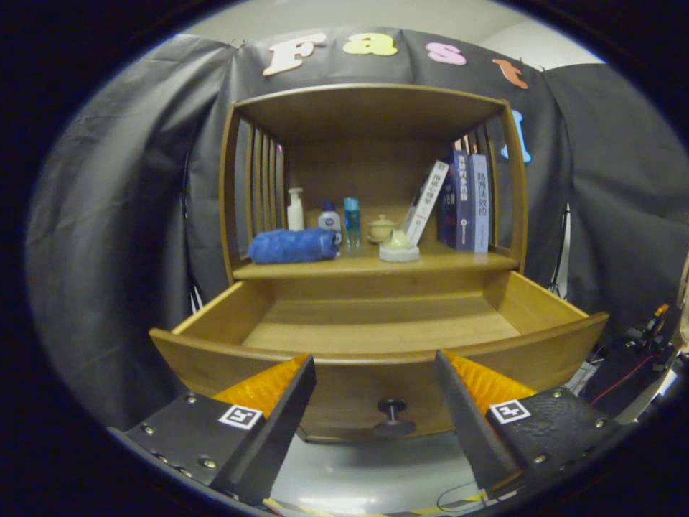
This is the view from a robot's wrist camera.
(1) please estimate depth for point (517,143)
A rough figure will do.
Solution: 30 cm
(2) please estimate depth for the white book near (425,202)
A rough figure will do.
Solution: 52 cm
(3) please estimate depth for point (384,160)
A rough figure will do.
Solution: 66 cm
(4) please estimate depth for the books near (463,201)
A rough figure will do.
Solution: 46 cm
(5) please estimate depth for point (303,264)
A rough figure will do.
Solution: 43 cm
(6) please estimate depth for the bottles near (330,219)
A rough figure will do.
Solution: 63 cm
